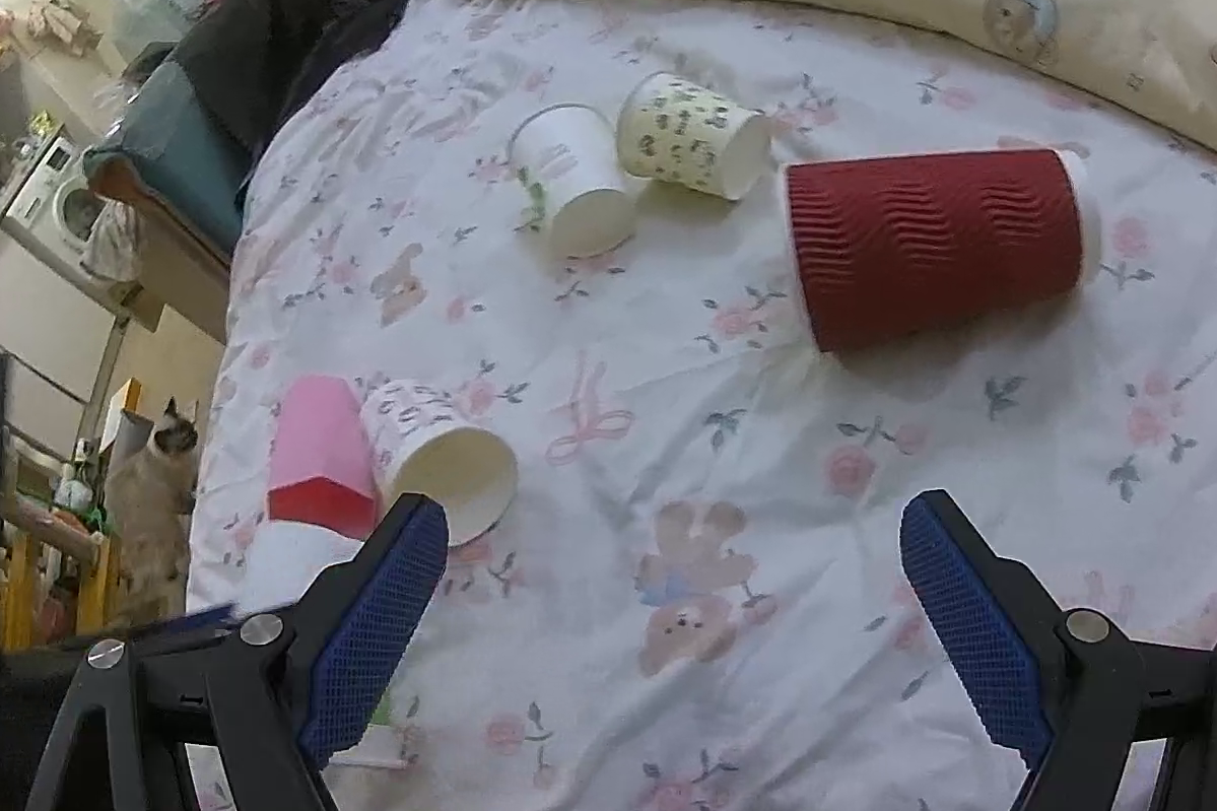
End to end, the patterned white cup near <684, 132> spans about 91 mm.
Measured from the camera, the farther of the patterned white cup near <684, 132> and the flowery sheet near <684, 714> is the patterned white cup.
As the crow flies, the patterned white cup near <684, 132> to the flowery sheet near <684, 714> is 287 mm.
